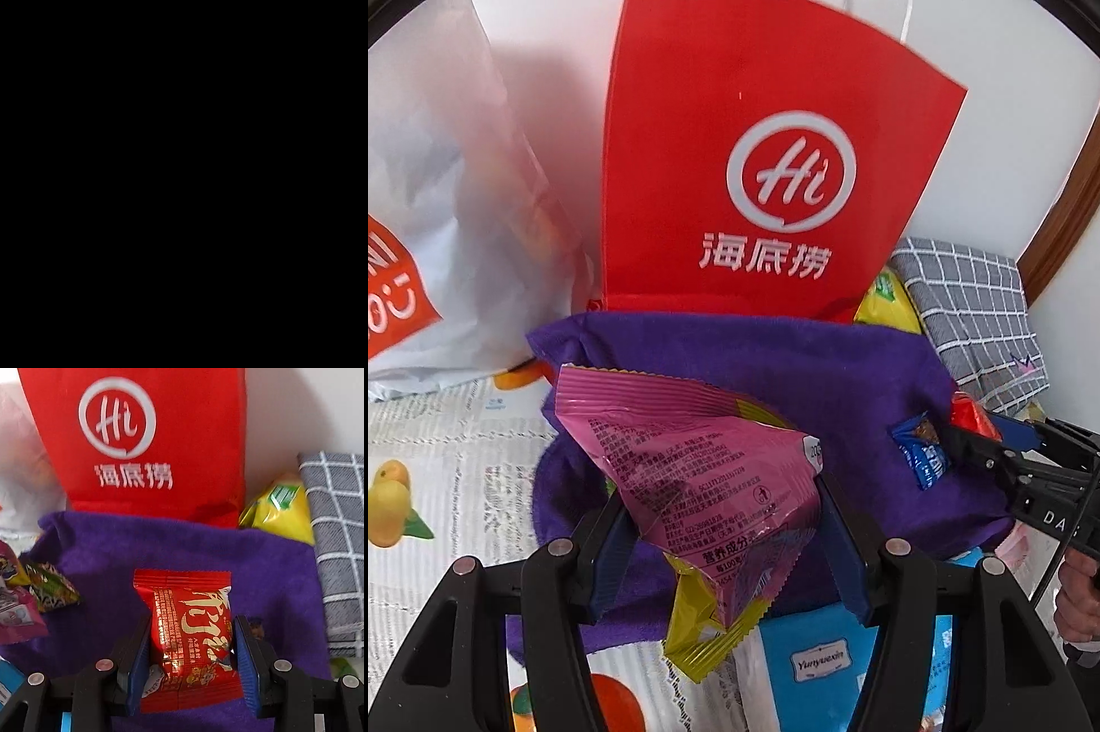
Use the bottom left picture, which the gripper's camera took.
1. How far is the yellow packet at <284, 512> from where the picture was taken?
I'd estimate 23.3 centimetres.
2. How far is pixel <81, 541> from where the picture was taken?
I'd estimate 30.1 centimetres.
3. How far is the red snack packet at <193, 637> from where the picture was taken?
I'd estimate 9.7 centimetres.
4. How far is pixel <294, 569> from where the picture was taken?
I'd estimate 20.2 centimetres.
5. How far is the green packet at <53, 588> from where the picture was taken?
I'd estimate 21.1 centimetres.
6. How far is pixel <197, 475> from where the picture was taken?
I'd estimate 21.4 centimetres.
